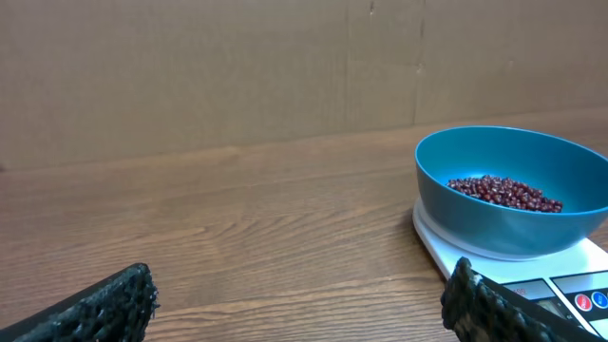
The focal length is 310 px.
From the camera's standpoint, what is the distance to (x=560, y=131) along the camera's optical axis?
57.7 cm

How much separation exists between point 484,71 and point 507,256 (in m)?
0.490

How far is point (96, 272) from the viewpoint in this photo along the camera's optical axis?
1.110 feet

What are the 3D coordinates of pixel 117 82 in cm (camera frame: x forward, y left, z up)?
(53.5, 32.7, 15.7)

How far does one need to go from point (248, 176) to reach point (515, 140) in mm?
369

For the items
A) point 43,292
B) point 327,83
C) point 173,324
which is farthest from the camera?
point 327,83

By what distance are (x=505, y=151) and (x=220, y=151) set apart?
46.0cm

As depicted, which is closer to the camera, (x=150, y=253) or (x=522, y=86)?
(x=150, y=253)

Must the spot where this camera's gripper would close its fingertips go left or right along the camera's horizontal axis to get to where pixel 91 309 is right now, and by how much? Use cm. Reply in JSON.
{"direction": "left", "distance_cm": 4.7}

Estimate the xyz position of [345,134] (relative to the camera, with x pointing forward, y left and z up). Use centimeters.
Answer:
(62.9, -8.3, 7.7)

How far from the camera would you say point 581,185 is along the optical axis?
297 millimetres

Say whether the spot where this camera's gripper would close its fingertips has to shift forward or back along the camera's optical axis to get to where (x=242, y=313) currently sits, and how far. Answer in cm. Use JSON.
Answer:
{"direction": "forward", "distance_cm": 18.8}

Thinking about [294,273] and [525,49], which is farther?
[525,49]

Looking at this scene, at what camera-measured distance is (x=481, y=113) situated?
664mm

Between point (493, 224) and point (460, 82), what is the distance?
0.472 m

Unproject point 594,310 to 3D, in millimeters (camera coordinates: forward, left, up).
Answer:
(246, -233, -111)

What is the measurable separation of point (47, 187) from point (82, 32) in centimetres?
26.2

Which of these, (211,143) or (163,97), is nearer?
(163,97)

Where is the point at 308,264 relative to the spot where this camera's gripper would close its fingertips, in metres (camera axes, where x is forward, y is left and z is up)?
(0.235, -0.005, -0.065)

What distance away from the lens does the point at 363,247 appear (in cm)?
34.6

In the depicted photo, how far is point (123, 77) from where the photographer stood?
1.748 feet

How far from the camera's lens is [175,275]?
0.328 meters

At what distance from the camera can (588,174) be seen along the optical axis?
29.2 cm

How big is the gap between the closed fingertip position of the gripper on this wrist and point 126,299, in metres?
0.048

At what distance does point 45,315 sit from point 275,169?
458mm

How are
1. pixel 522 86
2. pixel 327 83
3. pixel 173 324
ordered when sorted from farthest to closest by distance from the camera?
pixel 522 86 → pixel 327 83 → pixel 173 324

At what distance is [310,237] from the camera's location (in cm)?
36.8
